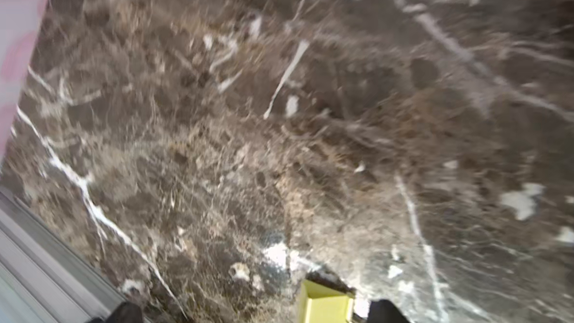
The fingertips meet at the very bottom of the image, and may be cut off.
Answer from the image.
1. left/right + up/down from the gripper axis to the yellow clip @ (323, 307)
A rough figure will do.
Right: 0.04m, down: 0.08m.
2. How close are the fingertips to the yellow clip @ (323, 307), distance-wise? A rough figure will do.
0.11m.
